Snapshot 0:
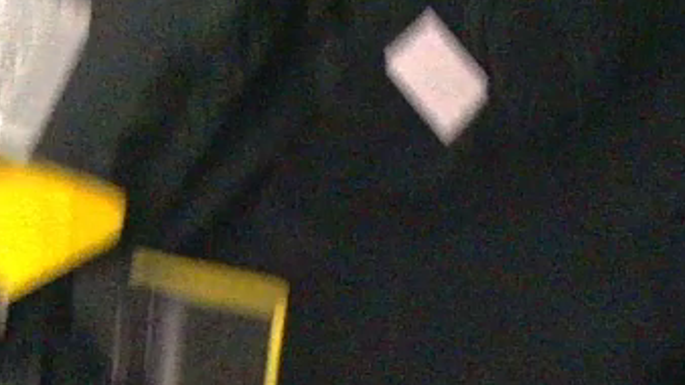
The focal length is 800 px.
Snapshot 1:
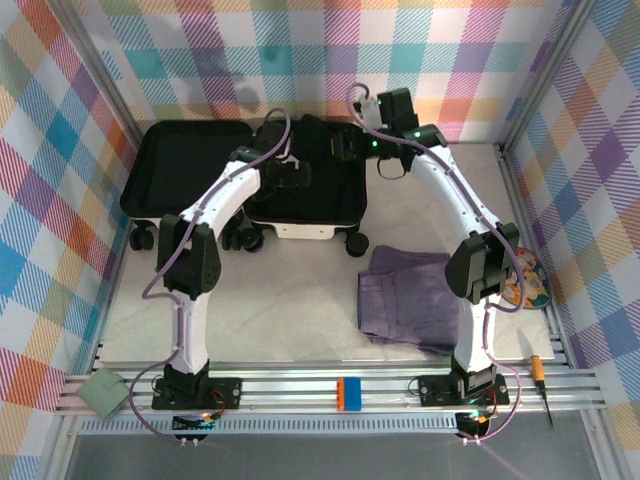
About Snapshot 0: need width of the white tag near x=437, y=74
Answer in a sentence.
To grasp the white tag near x=437, y=74, the gripper must open about 36 millimeters.
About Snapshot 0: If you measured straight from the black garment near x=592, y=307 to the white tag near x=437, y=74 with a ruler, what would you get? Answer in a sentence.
A string stretched from the black garment near x=592, y=307 to the white tag near x=437, y=74 would measure 133 millimeters.
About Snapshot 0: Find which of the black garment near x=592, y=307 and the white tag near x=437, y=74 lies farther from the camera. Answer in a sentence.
From the camera's viewpoint, the farther of the black garment near x=592, y=307 and the white tag near x=437, y=74 is the white tag.
